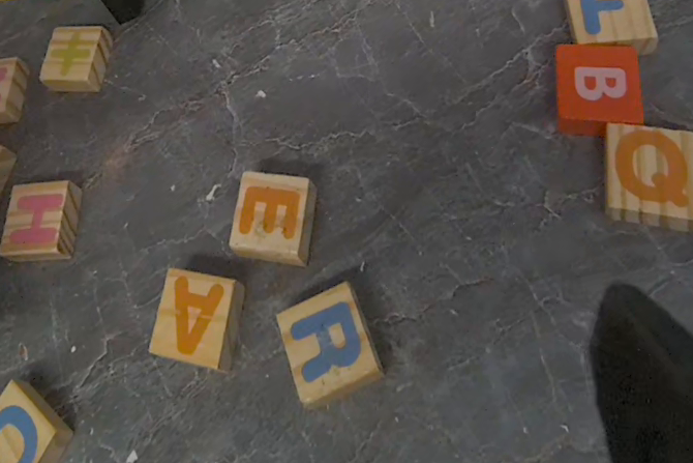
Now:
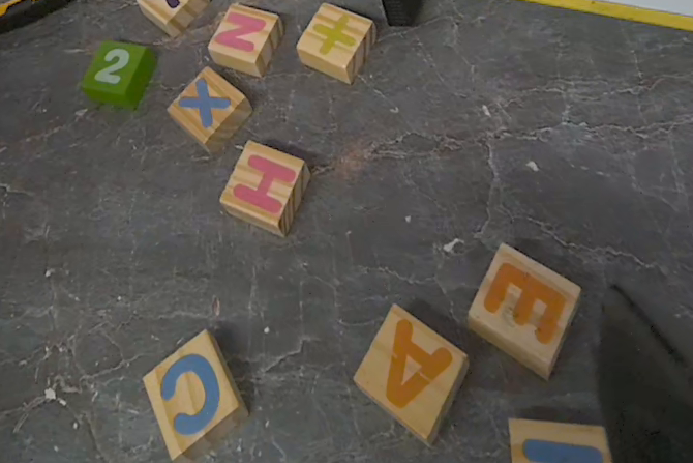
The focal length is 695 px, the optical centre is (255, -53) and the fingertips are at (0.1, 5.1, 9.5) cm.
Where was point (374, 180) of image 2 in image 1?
[138, 168]
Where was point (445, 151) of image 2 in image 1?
[190, 114]
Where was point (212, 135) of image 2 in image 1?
out of view
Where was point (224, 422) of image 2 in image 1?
[48, 452]
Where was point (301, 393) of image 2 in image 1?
[115, 387]
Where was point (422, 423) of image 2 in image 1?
[211, 356]
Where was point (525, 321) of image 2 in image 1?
[273, 227]
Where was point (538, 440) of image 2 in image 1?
[301, 320]
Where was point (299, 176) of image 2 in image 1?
[68, 196]
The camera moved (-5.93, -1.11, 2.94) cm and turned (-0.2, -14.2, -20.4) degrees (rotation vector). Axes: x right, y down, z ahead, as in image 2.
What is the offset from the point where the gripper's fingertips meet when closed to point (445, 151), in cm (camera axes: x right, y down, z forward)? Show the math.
Same point in image 1: (190, 114)
Lens distortion: small
Without the rotation = (190, 114) rotated by (0.2, 14.2, 20.4) degrees = (306, 108)
Shift in x = 306 - 445 = -139 px
Pixels from centre = 306 - 255 = 51 px
Depth = (focal length * move right - pixels from centre * move ahead) / shift = (695 * (-5.93) - 51 * 2.94) / (-139) = (-4121.35 - 149.94) / (-139) = -4271.29 / (-139) = 30.7 cm
Right of the camera ≈ 8.4 cm
Down from the camera ≈ 8.4 cm
Offset = (right, down, depth) - fingertips = (8.4, 8.4, 30.7) - (0.1, 5.1, 9.5) = (8.3, 3.3, 21.2) cm
Would the fingertips close on that exact spot? no
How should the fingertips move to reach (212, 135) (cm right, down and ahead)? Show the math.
Same point in image 1: out of view, so can't triangulate
Depth by eye ≈ 33.7 cm
Right of the camera ≈ -2.1 cm
Down from the camera ≈ 8.5 cm
Offset = (right, down, depth) - fingertips = (-2.1, 8.5, 33.7) - (0.1, 5.1, 9.5) = (-2.2, 3.4, 24.2) cm
Would the fingertips close on that exact spot? no
